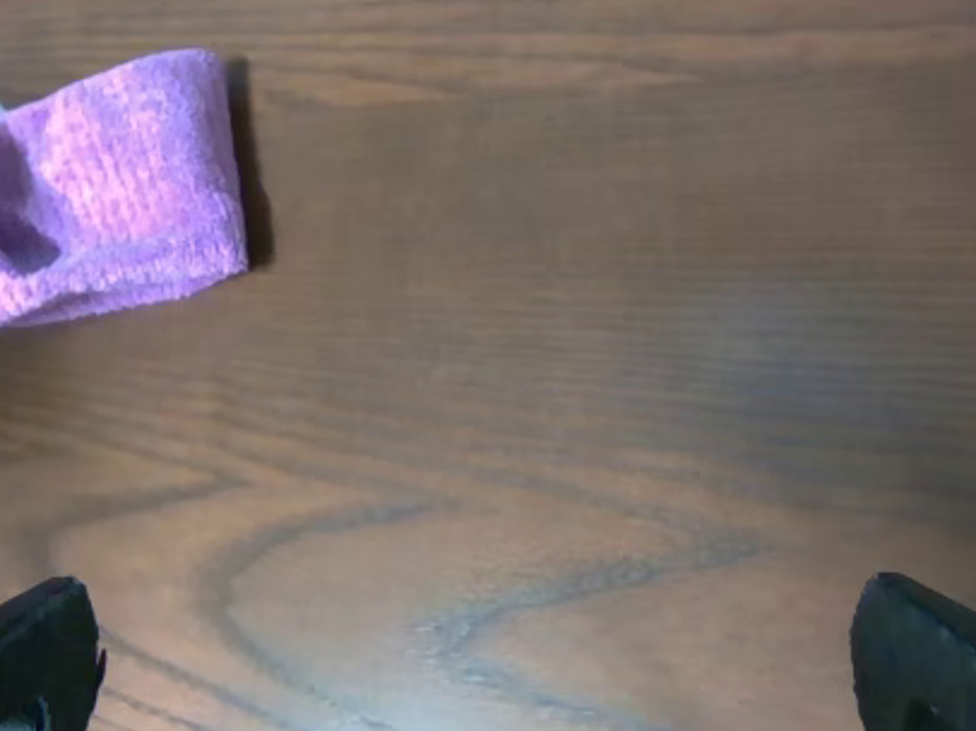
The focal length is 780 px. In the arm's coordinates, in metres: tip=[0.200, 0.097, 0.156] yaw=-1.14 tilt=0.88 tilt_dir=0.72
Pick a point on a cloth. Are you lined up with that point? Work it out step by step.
Cloth: at (87, 224)
Where the gripper would land if it went straight down: (641, 672)
Gap right in the picture ≈ -0.224 m
Gap up in the picture ≈ 0.185 m
Picture right, in the arm's axes = (cos(yaw), sin(yaw)) = (cos(-1.14), sin(-1.14)) = (0.418, -0.909)
Picture up, in the arm's axes = (-sin(yaw), cos(yaw)) = (0.909, 0.418)
Move = gap right × picture right + gap up × picture up = -0.224 × (0.418, -0.909) + 0.185 × (0.909, 0.418) = (0.075, 0.281) m
Target = tip + move = (0.200, 0.097) + (0.075, 0.281) = (0.275, 0.378) m
Distance to move = √(0.075² + 0.281²) = 0.291 m
Lined up (within 0.02 m)? 0.291 ≥ 0.02, so no
